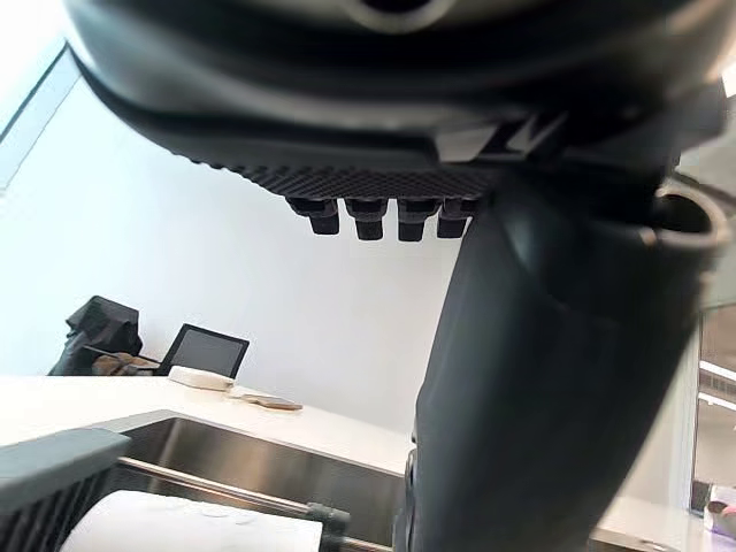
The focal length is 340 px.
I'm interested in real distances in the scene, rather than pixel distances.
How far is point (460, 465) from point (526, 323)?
0.099ft

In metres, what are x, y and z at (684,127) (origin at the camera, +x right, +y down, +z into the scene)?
(0.038, -0.021, 0.042)

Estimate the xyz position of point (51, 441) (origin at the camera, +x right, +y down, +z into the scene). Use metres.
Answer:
(-0.206, 0.091, 0.208)

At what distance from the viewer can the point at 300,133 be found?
0.04 m

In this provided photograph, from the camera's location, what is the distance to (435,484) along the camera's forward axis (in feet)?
0.23

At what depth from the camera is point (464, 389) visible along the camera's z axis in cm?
5.8

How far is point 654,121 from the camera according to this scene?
0.04 meters

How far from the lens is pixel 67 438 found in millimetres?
219

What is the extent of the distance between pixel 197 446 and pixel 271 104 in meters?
0.43

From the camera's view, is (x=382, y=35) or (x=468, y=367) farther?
(x=468, y=367)

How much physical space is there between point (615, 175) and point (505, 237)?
16mm

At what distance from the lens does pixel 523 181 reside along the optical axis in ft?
0.16

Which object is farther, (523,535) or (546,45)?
(523,535)

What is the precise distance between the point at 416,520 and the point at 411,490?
0.047 feet

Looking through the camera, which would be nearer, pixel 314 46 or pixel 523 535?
pixel 314 46

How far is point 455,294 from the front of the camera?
6.3cm

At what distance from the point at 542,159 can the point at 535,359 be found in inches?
1.10

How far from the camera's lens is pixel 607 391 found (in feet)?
0.16

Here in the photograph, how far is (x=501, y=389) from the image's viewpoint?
52 mm

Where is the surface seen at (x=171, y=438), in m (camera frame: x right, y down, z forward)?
(-0.231, 0.158, 0.374)
